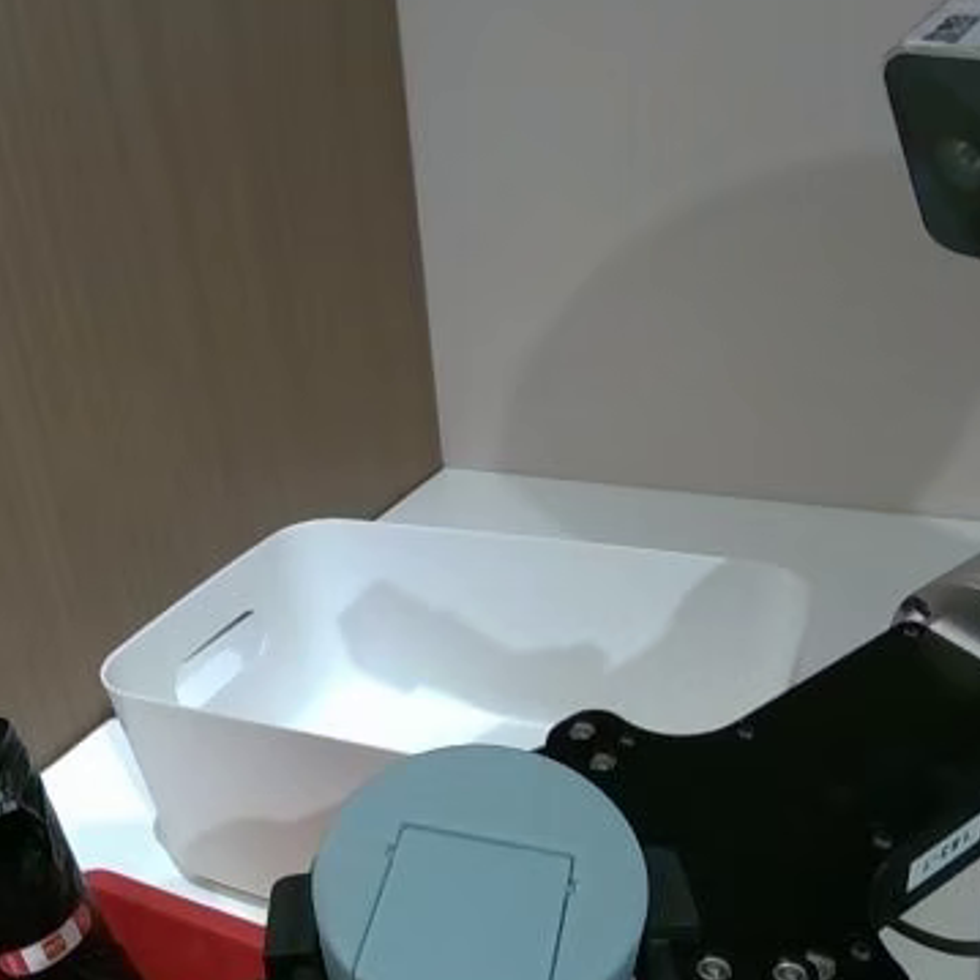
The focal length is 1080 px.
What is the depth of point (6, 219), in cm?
55.7
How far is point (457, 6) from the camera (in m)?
0.798
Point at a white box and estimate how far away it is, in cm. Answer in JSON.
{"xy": [353, 648], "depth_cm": 65.8}
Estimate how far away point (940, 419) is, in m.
0.758
